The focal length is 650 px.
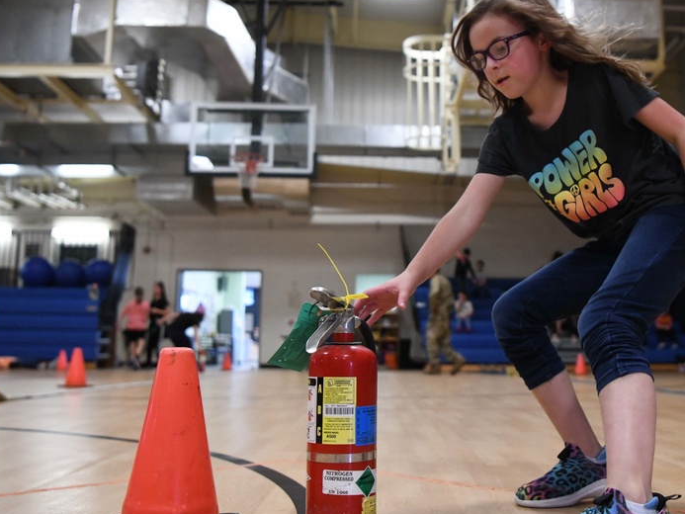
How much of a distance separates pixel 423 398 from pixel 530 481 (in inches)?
142

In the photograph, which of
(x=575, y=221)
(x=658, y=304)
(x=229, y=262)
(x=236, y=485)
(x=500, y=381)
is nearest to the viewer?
(x=658, y=304)

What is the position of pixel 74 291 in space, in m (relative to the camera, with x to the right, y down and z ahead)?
(-5.03, 0.65, 12.73)

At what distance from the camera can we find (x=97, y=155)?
41.3 ft

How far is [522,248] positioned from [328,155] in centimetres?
527

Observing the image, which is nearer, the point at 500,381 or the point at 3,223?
the point at 500,381

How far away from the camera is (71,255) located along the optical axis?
15549 mm

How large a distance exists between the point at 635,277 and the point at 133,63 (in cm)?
1037

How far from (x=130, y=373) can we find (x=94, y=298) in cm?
311

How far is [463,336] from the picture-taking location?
1156 centimetres

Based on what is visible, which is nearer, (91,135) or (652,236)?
(652,236)

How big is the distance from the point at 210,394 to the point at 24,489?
403cm

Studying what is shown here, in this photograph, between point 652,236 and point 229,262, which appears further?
point 229,262

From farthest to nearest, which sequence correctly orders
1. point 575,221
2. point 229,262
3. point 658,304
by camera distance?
point 229,262, point 575,221, point 658,304

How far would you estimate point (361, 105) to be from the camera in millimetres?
13752

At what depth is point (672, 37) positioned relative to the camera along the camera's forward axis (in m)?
12.6

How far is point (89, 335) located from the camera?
1234 centimetres

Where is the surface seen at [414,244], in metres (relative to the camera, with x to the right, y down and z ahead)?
(1.61, -0.27, 14.45)

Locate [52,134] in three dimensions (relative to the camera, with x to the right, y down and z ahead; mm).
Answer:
(-5140, -2170, 12127)

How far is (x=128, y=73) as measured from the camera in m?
10.6

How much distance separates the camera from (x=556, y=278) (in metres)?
1.54

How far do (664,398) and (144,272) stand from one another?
12.4 metres

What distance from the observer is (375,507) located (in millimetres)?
1200
